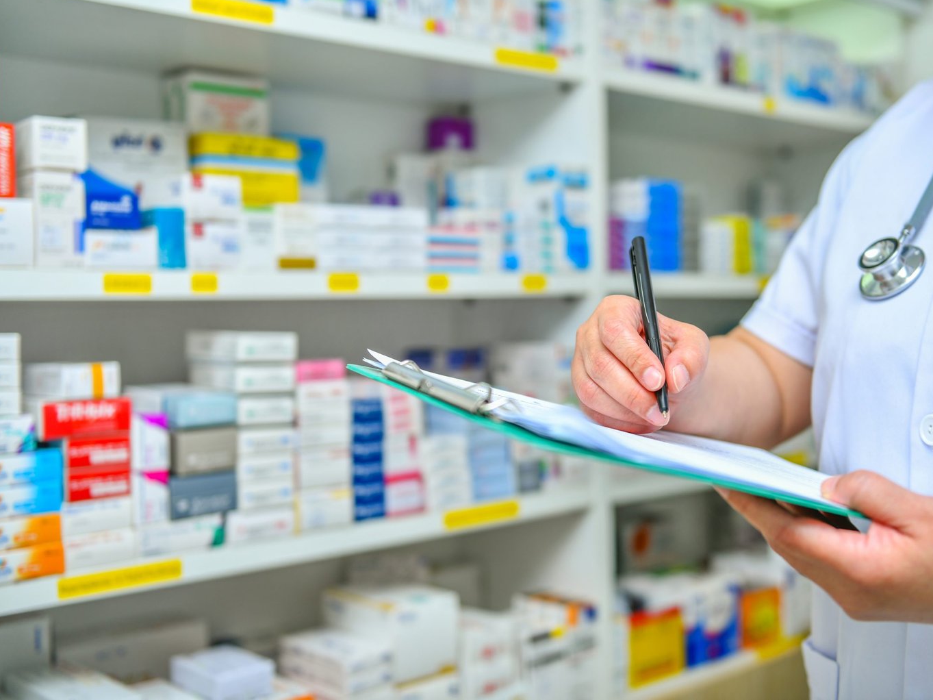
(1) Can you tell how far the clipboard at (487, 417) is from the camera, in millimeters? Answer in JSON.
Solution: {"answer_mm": 863}
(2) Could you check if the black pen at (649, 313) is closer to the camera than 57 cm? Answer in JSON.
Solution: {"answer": false}
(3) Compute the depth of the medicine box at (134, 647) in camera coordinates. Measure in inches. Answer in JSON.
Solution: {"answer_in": 61.8}
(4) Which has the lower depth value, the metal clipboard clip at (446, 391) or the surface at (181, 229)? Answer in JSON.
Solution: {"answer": "metal clipboard clip at (446, 391)"}
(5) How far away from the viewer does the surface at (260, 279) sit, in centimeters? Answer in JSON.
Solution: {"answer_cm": 147.4}
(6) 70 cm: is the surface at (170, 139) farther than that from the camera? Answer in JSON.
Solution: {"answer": true}
